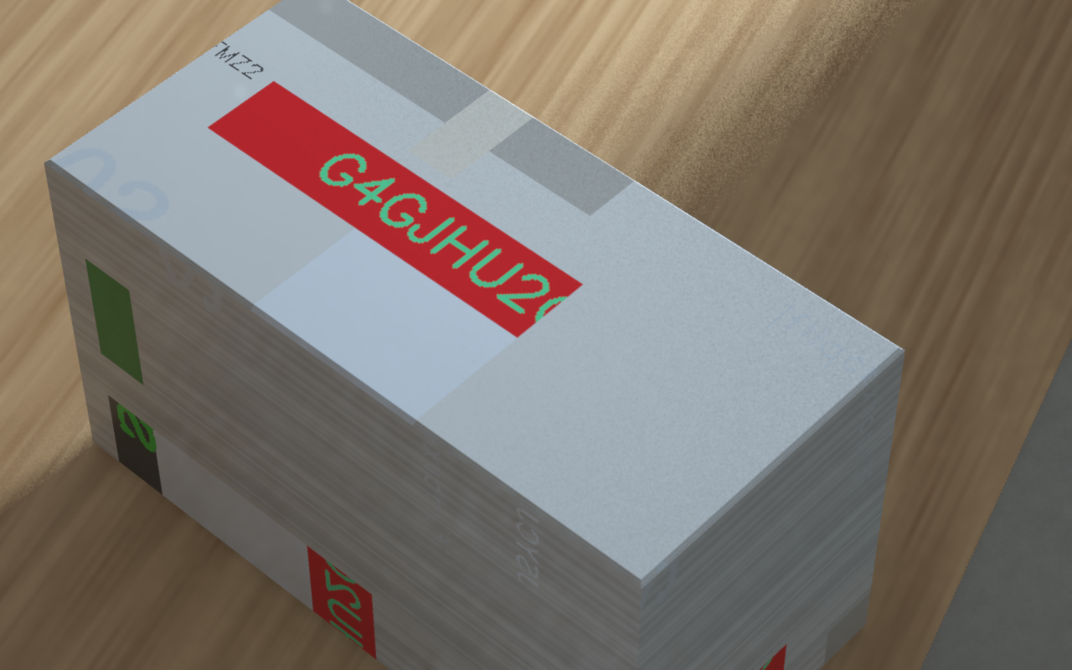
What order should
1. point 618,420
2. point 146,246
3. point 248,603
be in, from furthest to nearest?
point 248,603 > point 146,246 > point 618,420

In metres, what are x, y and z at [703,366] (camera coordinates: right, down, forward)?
(0.026, 0.005, 0.448)

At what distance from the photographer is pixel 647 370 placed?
448mm

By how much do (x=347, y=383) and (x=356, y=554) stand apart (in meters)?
0.04

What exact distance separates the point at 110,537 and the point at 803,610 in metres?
0.13

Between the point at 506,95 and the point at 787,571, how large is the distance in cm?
16.8

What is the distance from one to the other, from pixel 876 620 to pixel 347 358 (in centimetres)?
11.6

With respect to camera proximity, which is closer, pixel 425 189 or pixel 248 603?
pixel 425 189

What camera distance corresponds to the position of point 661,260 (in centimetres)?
46.4

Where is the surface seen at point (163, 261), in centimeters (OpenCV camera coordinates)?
(-6.1, -1.2, 46.9)

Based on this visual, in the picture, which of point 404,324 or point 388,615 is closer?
point 404,324

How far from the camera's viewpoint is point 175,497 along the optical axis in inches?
20.52

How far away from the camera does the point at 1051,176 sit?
0.58 metres

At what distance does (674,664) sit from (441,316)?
6.6 centimetres

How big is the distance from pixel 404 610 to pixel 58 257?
127 mm

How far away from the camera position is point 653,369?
448mm

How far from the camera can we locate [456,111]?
1.598 feet

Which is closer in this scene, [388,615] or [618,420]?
[618,420]

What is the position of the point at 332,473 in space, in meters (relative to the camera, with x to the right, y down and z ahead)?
(-0.033, 0.023, 0.470)

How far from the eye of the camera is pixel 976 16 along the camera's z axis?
614mm

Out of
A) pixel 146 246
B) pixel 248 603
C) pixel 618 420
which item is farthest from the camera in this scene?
pixel 248 603

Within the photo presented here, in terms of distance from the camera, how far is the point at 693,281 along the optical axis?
46.1 centimetres

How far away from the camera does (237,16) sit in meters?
0.61
